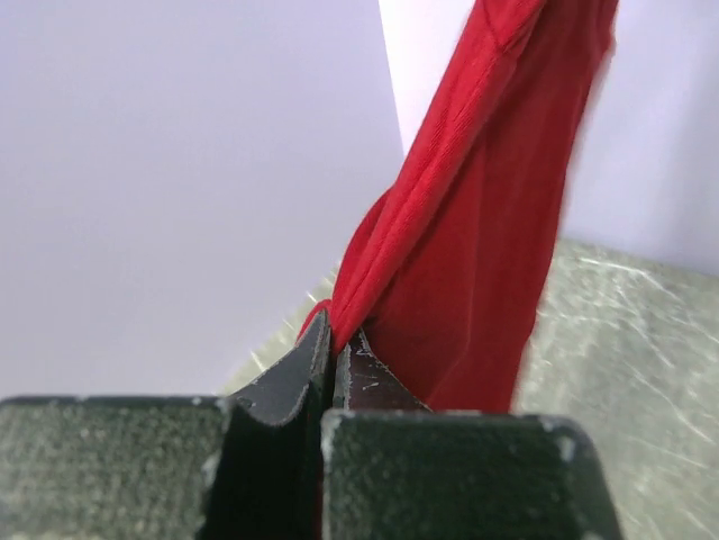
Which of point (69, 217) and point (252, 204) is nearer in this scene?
point (69, 217)

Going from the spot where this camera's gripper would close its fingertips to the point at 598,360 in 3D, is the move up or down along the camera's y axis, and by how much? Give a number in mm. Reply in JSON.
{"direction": "down", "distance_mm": 106}

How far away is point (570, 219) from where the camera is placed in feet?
2.59

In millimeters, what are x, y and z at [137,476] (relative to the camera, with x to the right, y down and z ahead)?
(-15, 14, 30)

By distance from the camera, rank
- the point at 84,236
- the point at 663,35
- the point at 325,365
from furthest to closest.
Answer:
the point at 663,35 > the point at 84,236 > the point at 325,365

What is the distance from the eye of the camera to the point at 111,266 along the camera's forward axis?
53.6 cm

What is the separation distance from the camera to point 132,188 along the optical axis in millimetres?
527

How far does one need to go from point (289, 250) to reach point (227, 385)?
9.77 inches

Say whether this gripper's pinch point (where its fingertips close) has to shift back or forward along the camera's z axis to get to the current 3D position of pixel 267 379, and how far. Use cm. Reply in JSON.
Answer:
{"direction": "back", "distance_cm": 5.9}

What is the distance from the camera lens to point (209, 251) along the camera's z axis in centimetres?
64.1

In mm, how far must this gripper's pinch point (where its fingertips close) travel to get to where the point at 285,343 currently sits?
630

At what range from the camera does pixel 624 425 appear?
1.802 ft

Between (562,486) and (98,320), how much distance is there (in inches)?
24.30

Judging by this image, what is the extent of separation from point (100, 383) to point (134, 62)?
398 millimetres

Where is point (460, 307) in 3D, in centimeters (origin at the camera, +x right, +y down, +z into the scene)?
(3.7, 1.2, 15.8)

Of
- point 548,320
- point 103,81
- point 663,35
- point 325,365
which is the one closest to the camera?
point 325,365

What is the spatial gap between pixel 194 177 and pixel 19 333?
271 millimetres

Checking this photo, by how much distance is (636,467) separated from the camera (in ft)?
1.69

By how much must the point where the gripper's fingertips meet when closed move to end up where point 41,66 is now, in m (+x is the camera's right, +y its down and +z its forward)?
(-0.303, -0.218, 0.275)

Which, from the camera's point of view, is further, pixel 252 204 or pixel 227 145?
pixel 252 204

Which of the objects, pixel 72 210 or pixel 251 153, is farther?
pixel 251 153

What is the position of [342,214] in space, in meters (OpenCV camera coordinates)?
(-0.030, -0.112, 0.847)

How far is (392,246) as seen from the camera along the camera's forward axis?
0.12 m

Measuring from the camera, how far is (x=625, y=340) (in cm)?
62.9

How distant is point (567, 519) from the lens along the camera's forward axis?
0.03 metres

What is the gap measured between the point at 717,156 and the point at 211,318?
0.76 meters
